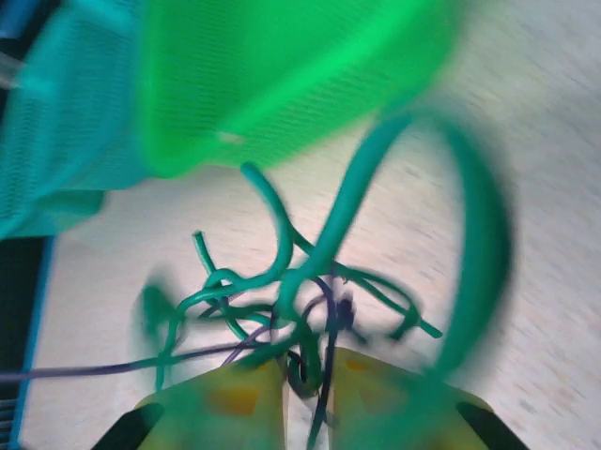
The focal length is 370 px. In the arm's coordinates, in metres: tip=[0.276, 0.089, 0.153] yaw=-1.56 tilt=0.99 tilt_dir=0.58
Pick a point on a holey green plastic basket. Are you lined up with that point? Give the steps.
Holey green plastic basket: at (249, 80)
Spot straight below the gripper: (474, 356)
Error right in the image ≈ -0.173 m
Error up in the image ≈ 0.267 m
Image right, in the arm's axes = (cos(yaw), sin(yaw)) = (cos(-1.56), sin(-1.56)) = (0.011, -1.000)
Image up, in the arm's axes = (-sin(yaw), cos(yaw)) = (1.000, 0.011)
Move = error right × image right + error up × image up = -0.173 × (0.011, -1.000) + 0.267 × (1.000, 0.011) = (0.265, 0.176) m
Goal = tip + move = (0.276, 0.089) + (0.265, 0.176) = (0.541, 0.265) m
Length of the move = √(0.265² + 0.176²) = 0.318 m
Lined up (within 0.02 m)? 0.318 ≥ 0.02, so no
